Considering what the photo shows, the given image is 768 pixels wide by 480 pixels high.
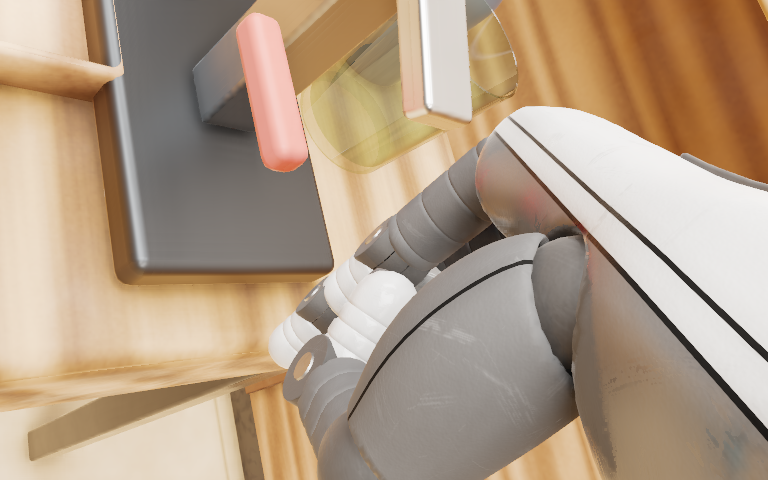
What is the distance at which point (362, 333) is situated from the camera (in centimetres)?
13.4

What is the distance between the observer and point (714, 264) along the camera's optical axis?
0.066m

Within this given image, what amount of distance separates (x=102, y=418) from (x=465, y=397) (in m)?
0.739

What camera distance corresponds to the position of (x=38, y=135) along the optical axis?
0.752 ft

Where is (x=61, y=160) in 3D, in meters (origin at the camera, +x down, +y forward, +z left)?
(-0.031, 0.232, 0.124)

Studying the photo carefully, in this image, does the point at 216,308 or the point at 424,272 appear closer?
the point at 424,272

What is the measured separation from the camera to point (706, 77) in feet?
1.957

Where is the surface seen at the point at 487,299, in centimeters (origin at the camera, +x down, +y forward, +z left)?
(0.8, 8.6, -1.5)

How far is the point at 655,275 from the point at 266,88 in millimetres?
131

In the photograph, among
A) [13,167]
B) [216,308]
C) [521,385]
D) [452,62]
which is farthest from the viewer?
[216,308]

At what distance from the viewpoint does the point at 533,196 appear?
10.3 cm

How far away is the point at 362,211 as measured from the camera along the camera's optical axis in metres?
0.348

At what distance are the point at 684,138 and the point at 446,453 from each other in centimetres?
61.0

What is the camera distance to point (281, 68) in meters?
0.178

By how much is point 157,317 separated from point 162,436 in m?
0.893

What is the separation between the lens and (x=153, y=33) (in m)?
0.258

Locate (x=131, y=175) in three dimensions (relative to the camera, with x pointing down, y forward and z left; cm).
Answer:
(-2.4, 22.7, 9.5)

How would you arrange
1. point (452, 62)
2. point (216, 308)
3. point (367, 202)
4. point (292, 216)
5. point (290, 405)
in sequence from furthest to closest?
point (290, 405) → point (367, 202) → point (292, 216) → point (216, 308) → point (452, 62)

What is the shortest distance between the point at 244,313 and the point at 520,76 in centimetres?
57.4

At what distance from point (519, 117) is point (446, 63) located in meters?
0.063

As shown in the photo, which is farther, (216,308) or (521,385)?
(216,308)

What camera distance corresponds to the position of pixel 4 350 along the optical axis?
19.6 centimetres

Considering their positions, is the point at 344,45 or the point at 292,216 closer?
the point at 344,45
